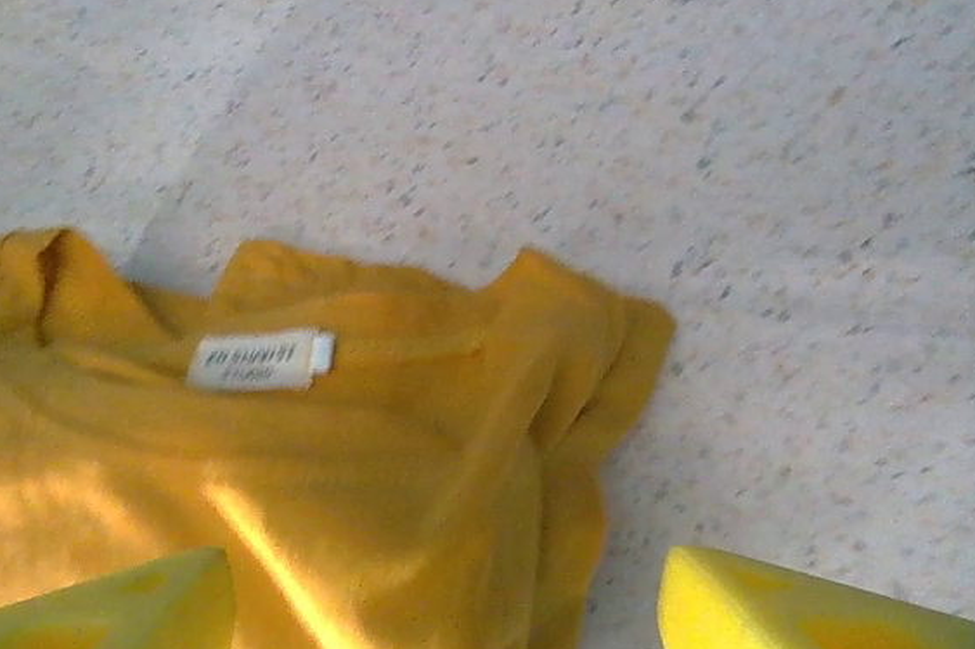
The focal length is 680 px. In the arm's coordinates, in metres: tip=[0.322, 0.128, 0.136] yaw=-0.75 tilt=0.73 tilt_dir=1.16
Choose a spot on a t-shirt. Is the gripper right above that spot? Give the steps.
T-shirt: pixel (314, 478)
Spot straight below the gripper: (523, 545)
Error right in the picture ≈ -0.044 m
Error up in the picture ≈ 0.015 m
Picture right, in the arm's axes = (cos(yaw), sin(yaw)) = (cos(-0.75), sin(-0.75)) = (0.732, -0.682)
Picture up, in the arm's axes = (-sin(yaw), cos(yaw)) = (0.682, 0.732)
Move = error right × picture right + error up × picture up = -0.044 × (0.732, -0.682) + 0.015 × (0.682, 0.732) = (-0.022, 0.041) m
Goal = tip + move = (0.322, 0.128) + (-0.022, 0.041) = (0.300, 0.169) m
Distance to move = √((-0.022)² + 0.041²) = 0.047 m
Lined up (within 0.02 m)? 0.047 ≥ 0.02, so no
